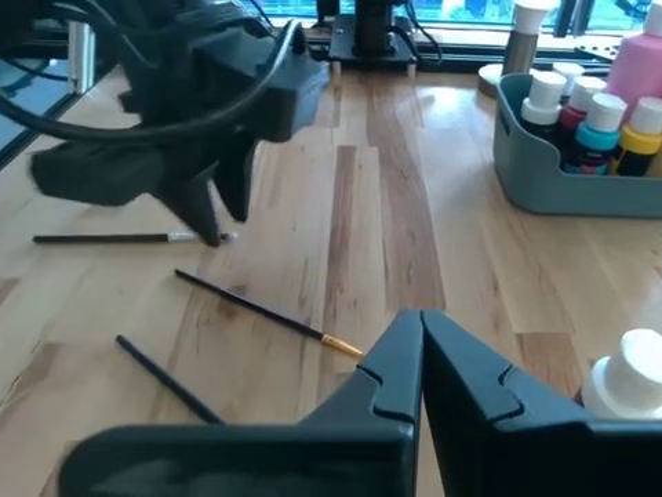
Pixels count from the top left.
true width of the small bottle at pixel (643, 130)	3.3 cm
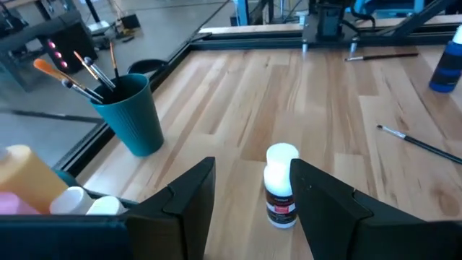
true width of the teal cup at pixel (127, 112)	6.4 cm
